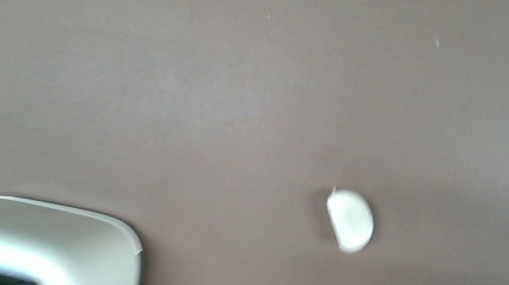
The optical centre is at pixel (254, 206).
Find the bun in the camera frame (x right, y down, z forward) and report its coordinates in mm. 106, 17, 511
